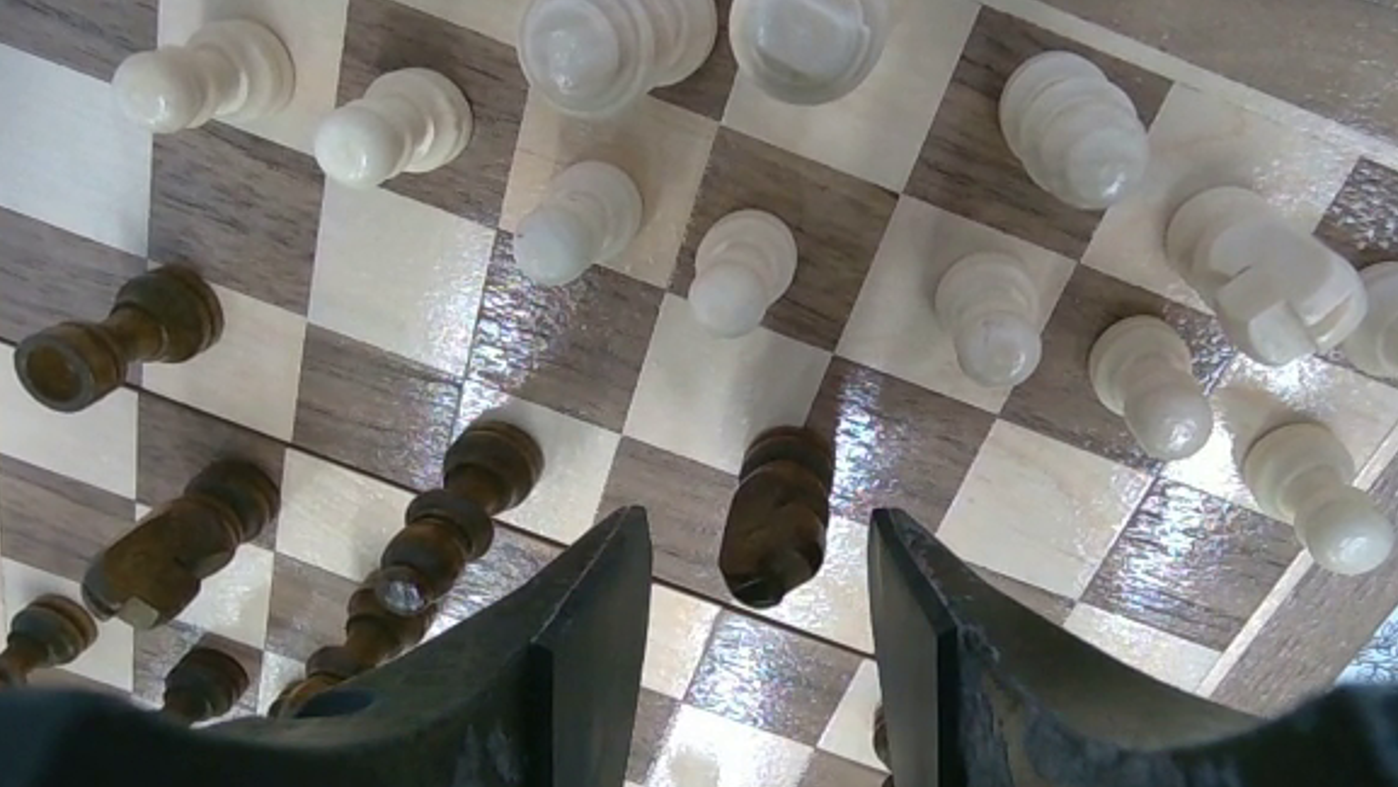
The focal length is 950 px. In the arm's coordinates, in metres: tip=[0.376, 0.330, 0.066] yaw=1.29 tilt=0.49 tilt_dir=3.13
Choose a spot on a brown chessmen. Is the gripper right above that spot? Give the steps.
Brown chessmen: pixel (163, 318)
Going straight down, the gripper lands at: (751, 535)
Error right in the image ≈ -0.106 m
Error up in the image ≈ 0.028 m
Image right, in the arm's axes = (cos(yaw), sin(yaw)) = (cos(1.29), sin(1.29)) = (0.277, 0.961)
Image up, in the arm's axes = (-sin(yaw), cos(yaw)) = (-0.961, 0.277)
Move = error right × image right + error up × image up = -0.106 × (0.277, 0.961) + 0.028 × (-0.961, 0.277) = (-0.056, -0.094) m
Goal = tip + move = (0.376, 0.330) + (-0.056, -0.094) = (0.320, 0.236) m
Distance to move = √((-0.056)² + (-0.094)²) = 0.109 m
Lined up (within 0.02 m)? 0.109 ≥ 0.02, so no
